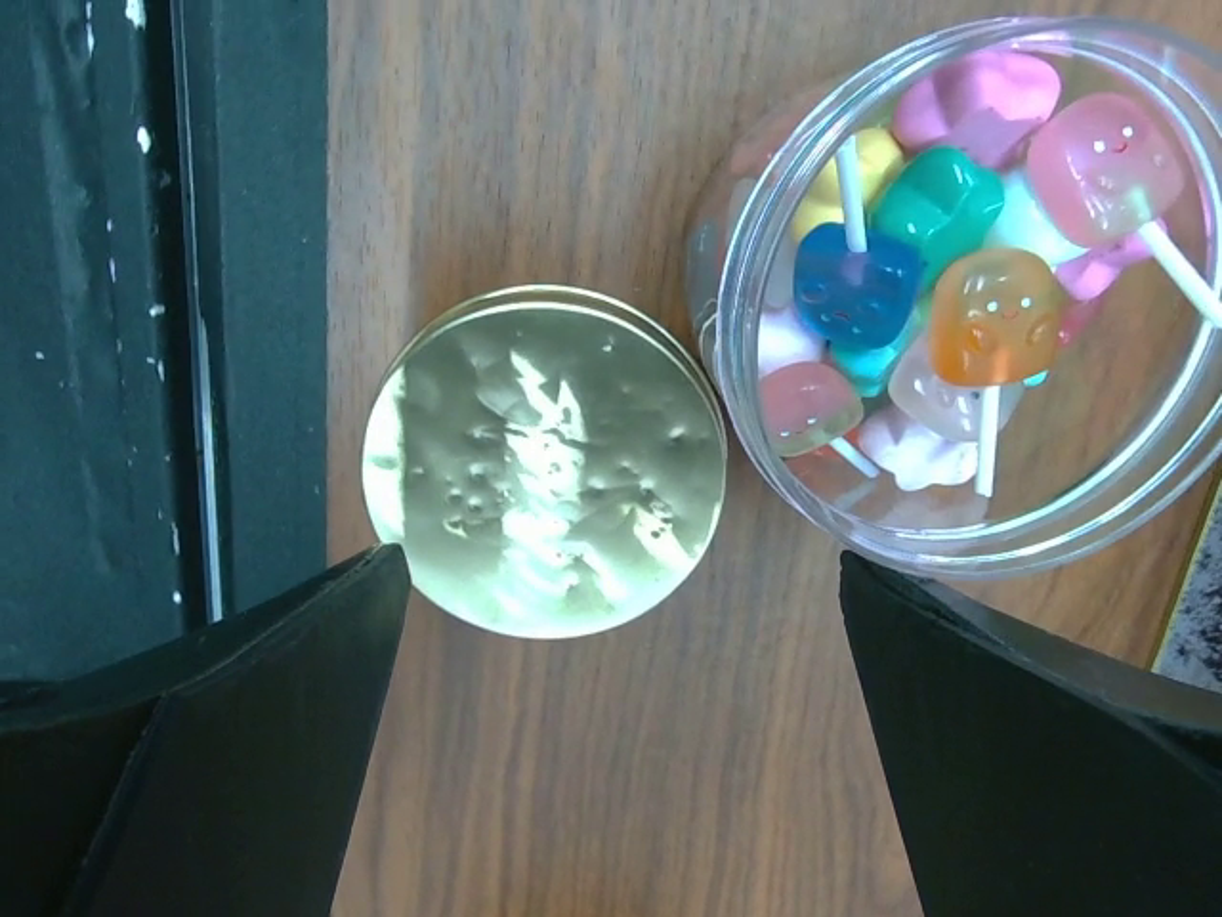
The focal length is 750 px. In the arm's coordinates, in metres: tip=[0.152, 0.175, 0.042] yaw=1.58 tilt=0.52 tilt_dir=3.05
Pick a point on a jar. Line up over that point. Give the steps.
Jar: at (915, 549)
Where the gripper would land: (613, 503)
Error right in the picture ≈ 0.050 m
Error up in the picture ≈ 0.011 m, after correcting for the viewing angle (in raw pixels, the point is below the landing spot)
Picture right, in the arm's axes = (cos(yaw), sin(yaw)) = (cos(1.58), sin(1.58)) = (-0.009, 1.000)
Picture up, in the arm's axes = (-sin(yaw), cos(yaw)) = (-1.000, -0.009)
Move = error right * picture right + error up * picture up = 0.050 * (-0.009, 1.000) + 0.011 * (-1.000, -0.009) = (-0.011, 0.050) m
New position = tip + move = (0.152, 0.175) + (-0.011, 0.050) = (0.141, 0.225) m
Distance to move = sqrt((-0.011)^2 + 0.050^2) = 0.051 m
Already lined up (within 0.02 m)? 0.051 >= 0.02, so no
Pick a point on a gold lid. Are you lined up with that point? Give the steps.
Gold lid: at (545, 459)
Where the gripper would land: (613, 503)
Error right in the picture ≈ -0.016 m
Error up in the picture ≈ 0.011 m
Picture right, in the arm's axes = (cos(yaw), sin(yaw)) = (cos(1.58), sin(1.58)) = (-0.009, 1.000)
Picture up, in the arm's axes = (-sin(yaw), cos(yaw)) = (-1.000, -0.009)
Move = error right * picture right + error up * picture up = -0.016 * (-0.009, 1.000) + 0.011 * (-1.000, -0.009) = (-0.011, -0.016) m
New position = tip + move = (0.152, 0.175) + (-0.011, -0.016) = (0.141, 0.159) m
Distance to move = sqrt((-0.011)^2 + (-0.016)^2) = 0.019 m
Lined up (within 0.02 m)? 0.019 < 0.02, so yes
